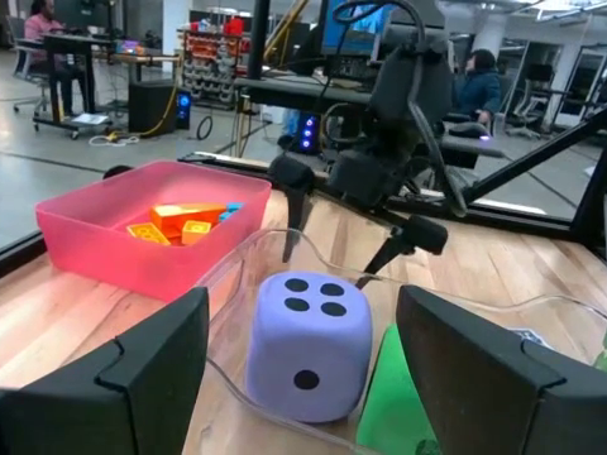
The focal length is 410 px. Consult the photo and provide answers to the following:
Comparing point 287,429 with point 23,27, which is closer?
point 287,429

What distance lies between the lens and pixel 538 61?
4.253m

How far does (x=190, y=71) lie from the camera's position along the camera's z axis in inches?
180.63

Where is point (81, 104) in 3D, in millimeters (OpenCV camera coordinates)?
(-2536, -1410, 4478)

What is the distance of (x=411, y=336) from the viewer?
0.099 meters

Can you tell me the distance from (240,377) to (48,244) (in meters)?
0.255

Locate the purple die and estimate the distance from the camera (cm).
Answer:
[307, 341], 26.5 cm

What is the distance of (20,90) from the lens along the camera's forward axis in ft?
16.600

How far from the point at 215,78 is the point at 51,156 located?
1.993 m

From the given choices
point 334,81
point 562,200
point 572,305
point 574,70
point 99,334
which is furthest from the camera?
point 574,70

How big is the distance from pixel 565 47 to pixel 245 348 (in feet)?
16.287

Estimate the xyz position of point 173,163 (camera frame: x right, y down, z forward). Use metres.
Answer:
(-0.206, -0.101, 0.636)

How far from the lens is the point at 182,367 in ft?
0.262

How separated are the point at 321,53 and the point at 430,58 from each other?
776mm

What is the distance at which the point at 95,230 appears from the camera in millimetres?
381

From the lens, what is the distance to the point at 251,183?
1.962ft

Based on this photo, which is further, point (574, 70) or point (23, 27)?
point (574, 70)

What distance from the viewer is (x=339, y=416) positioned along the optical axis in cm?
28.3
